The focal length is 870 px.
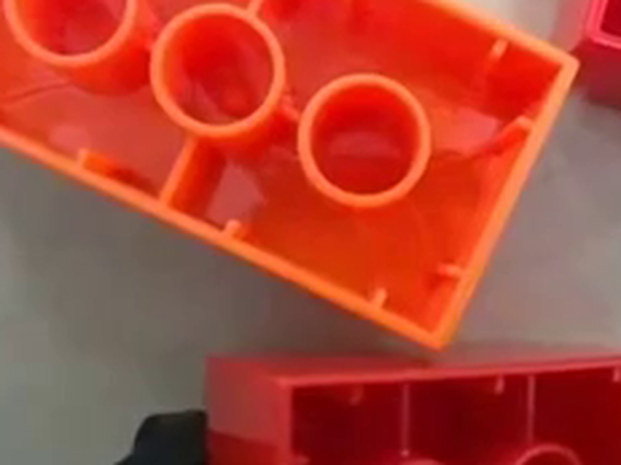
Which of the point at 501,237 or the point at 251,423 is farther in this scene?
the point at 501,237

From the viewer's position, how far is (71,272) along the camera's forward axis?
0.107 meters

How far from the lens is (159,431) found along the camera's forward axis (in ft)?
0.322

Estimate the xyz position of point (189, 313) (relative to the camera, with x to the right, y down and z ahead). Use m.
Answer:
(-0.015, 0.010, 0.106)

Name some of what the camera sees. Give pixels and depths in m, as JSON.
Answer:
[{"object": "orange block", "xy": [216, 60], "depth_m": 0.094}]

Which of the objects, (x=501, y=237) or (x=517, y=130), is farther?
(x=501, y=237)

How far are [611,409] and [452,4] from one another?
0.045 metres

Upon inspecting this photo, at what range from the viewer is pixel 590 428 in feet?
0.297

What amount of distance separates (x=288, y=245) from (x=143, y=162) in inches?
0.78

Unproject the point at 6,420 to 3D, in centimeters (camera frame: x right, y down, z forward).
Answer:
(-3.7, 2.3, 10.7)

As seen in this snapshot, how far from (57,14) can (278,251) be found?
0.036 metres

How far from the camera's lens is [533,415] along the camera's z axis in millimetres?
90

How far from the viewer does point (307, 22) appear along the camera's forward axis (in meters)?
0.101

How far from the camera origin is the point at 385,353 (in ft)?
0.325

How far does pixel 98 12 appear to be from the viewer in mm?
103

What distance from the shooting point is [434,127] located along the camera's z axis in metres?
0.100
